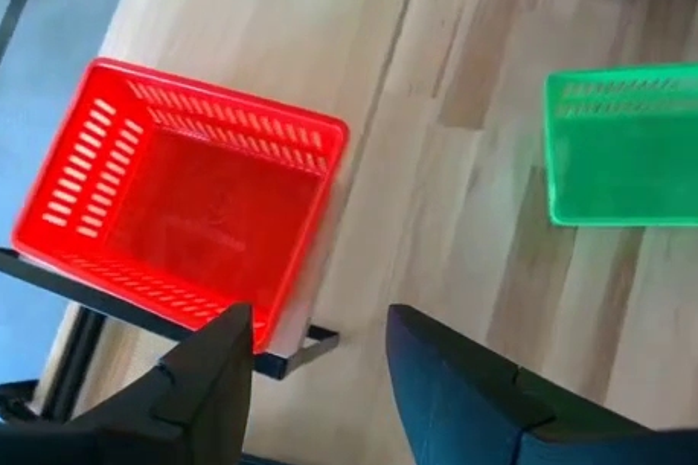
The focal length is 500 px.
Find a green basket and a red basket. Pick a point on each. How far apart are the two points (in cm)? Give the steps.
Green basket: pixel (654, 147), depth ≈ 37.9 cm
Red basket: pixel (174, 209), depth ≈ 30.1 cm
Difference in the image plane ≈ 35.8 cm
Depth difference = 37.9 - 30.1 = 7.8 cm
Straight-line distance = sqrt(difference in the image plane^2 + depth difference^2) = sqrt(35.8^2 + 7.8^2) = 36.6 cm
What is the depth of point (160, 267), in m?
0.297
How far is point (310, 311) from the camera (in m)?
0.272
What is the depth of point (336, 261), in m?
0.422
